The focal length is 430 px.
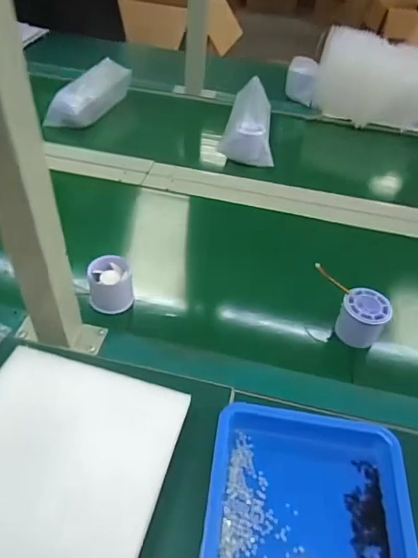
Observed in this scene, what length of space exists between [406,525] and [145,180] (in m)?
0.609

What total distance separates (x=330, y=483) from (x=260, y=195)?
52.5 centimetres

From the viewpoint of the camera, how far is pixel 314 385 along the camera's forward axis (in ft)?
1.745

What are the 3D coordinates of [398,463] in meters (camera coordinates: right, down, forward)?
(0.176, 0.170, 0.395)

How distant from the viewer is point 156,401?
1.393ft

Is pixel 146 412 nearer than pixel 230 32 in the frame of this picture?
Yes

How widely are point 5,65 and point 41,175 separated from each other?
88mm

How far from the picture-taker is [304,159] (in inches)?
43.72

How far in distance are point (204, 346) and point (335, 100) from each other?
709 mm

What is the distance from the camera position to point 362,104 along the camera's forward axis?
0.963m

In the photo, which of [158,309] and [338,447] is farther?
[158,309]

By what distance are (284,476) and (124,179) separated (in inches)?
21.37

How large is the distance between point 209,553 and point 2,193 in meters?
0.331

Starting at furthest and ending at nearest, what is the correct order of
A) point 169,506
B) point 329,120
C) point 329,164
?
1. point 329,164
2. point 329,120
3. point 169,506

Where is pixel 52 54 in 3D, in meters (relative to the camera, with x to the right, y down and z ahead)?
(-0.428, -0.616, 1.168)

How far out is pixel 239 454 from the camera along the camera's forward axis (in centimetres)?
41.1

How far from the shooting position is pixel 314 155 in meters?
1.102

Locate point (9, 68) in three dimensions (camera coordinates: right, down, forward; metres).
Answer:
(-0.131, -0.138, 0.280)

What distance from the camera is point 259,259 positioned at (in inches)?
30.85

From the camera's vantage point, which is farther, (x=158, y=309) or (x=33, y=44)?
(x=33, y=44)

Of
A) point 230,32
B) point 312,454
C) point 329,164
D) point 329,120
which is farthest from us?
point 230,32

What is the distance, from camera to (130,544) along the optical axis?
381 millimetres

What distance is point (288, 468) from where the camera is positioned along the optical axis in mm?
406
